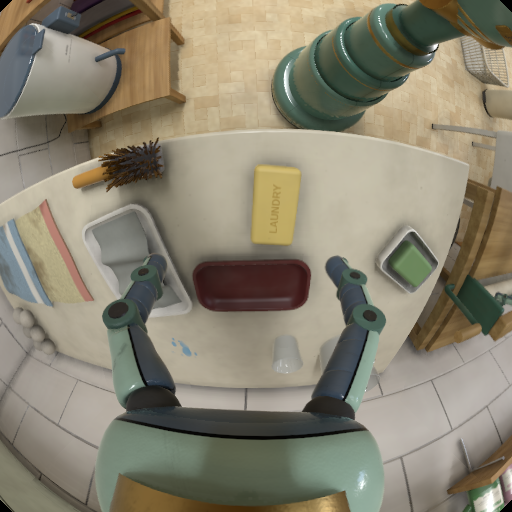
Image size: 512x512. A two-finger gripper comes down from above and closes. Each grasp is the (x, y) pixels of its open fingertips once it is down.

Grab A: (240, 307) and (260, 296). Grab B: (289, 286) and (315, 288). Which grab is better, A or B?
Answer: B

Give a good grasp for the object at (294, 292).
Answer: [[230, 314], [232, 288]]

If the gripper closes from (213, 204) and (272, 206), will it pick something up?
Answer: No

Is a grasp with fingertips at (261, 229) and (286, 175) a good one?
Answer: No

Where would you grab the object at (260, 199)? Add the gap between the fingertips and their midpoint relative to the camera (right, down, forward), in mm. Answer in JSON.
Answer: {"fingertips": [[243, 201], [303, 206]], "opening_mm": 77, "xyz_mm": [23, -67, 264]}

